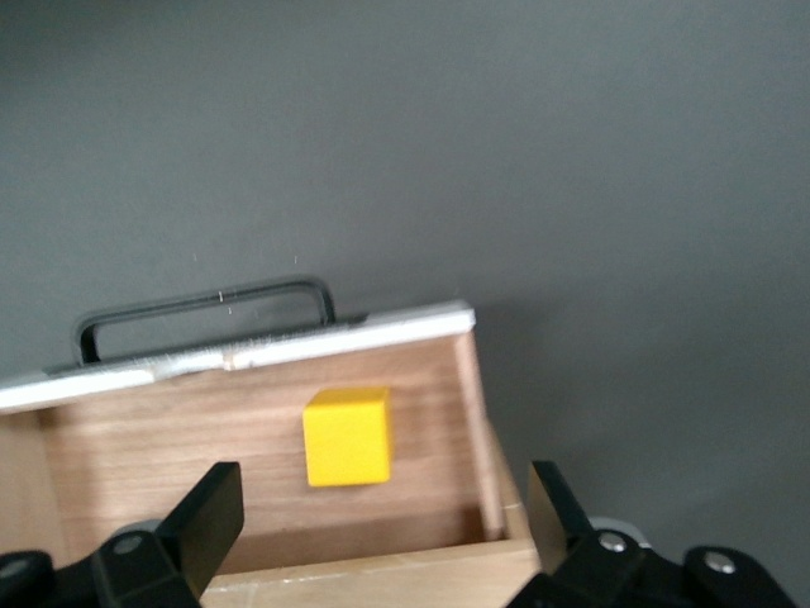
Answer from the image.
[request] What depth does the camera see the yellow block at?
A) 146.9 centimetres B) 50.4 centimetres C) 86.0 centimetres D) 29.5 centimetres
[reply] D)
[request] Please work out how wide the yellow block is.
A) 2.7 centimetres B) 10.2 centimetres C) 5.3 centimetres
[reply] C)
